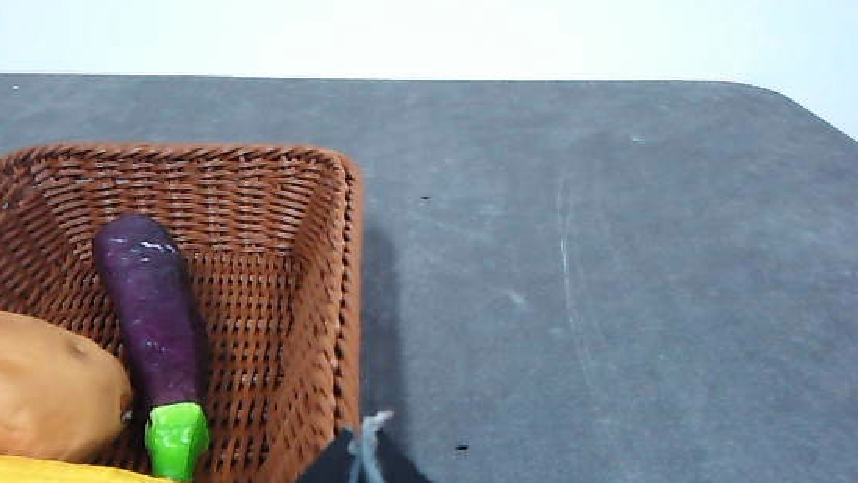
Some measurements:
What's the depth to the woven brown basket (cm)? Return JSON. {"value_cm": 40.0}
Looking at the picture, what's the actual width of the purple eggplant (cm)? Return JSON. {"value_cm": 3.4}
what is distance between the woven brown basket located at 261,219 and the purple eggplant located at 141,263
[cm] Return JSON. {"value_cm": 10.4}
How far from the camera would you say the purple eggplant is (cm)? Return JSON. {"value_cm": 30.9}
